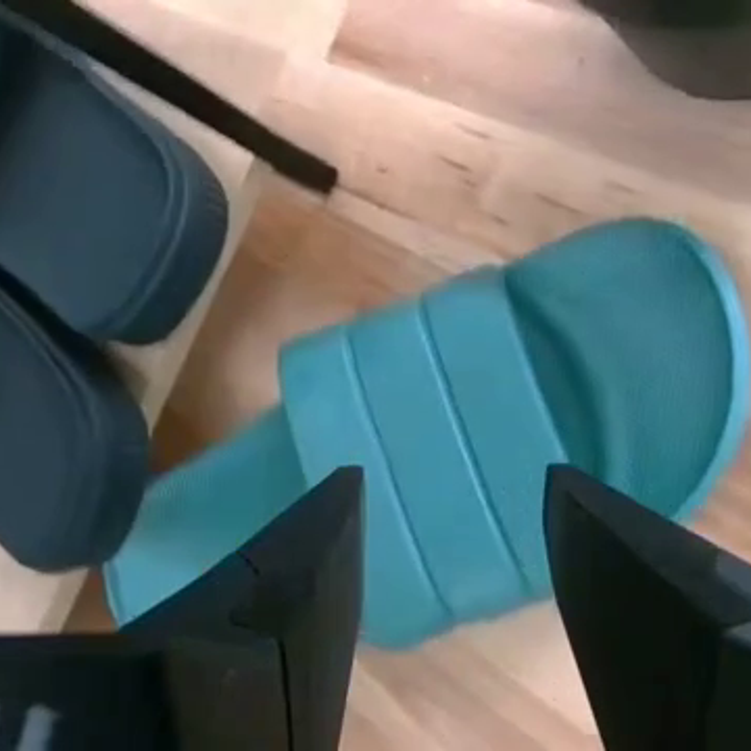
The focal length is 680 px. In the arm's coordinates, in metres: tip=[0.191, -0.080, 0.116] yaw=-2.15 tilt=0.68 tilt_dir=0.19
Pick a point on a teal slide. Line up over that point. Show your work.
Teal slide: pixel (491, 447)
Spot straight below the gripper: (624, 470)
Gap right in the image ≈ -0.025 m
Gap up in the image ≈ 0.007 m
Image right, in the arm's axes = (cos(yaw), sin(yaw)) = (cos(-2.15), sin(-2.15)) = (-0.547, -0.837)
Image up, in the arm's axes = (-sin(yaw), cos(yaw)) = (0.837, -0.547)
Move = gap right × image right + gap up × image up = -0.025 × (-0.547, -0.837) + 0.007 × (0.837, -0.547) = (0.020, 0.017) m
New position = tip + move = (0.191, -0.080) + (0.020, 0.017) = (0.211, -0.063) m
Distance to move = √(0.020² + 0.017²) = 0.026 m
Lined up already (within 0.02 m)? 0.026 ≥ 0.02, so no
